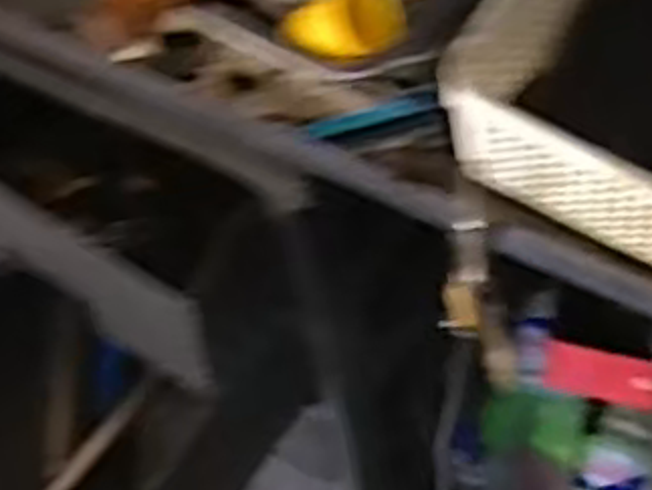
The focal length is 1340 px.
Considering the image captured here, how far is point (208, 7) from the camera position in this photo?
71.2 cm

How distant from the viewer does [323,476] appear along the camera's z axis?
123.6 centimetres

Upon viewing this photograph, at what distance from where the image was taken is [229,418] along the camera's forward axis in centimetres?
103.6

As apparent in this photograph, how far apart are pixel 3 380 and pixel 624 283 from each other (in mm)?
590

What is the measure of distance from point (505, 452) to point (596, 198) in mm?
775

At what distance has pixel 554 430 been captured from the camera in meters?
1.398

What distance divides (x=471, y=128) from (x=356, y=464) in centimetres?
56.8

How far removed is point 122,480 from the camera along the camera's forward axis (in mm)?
1069

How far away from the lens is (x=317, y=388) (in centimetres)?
107.8

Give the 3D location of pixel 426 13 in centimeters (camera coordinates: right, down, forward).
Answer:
(5.3, -12.2, 69.6)

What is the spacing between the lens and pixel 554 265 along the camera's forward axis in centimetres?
70.5

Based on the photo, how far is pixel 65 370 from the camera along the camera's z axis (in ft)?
3.731

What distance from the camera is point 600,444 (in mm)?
1342

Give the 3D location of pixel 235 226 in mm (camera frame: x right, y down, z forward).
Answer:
(-64, -13, 978)

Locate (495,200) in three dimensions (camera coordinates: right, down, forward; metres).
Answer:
(0.090, -0.023, 0.702)

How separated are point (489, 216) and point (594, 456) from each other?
67.2 cm
